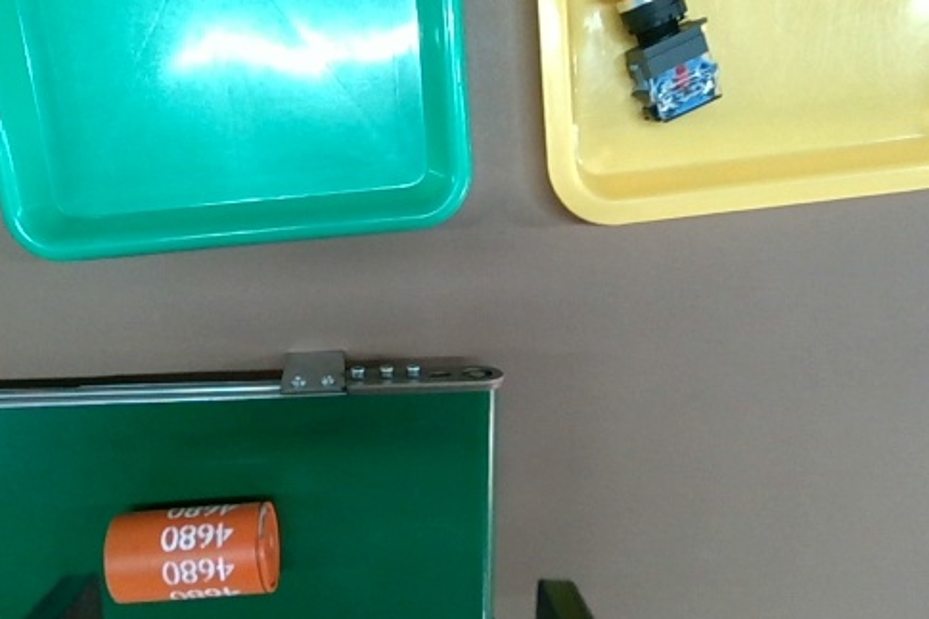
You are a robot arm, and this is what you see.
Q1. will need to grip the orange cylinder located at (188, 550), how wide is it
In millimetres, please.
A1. 46 millimetres wide.

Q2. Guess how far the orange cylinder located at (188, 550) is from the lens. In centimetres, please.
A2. About 37.3 centimetres from the camera.

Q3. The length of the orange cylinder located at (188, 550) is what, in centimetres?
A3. I'd guess 8.8 centimetres.

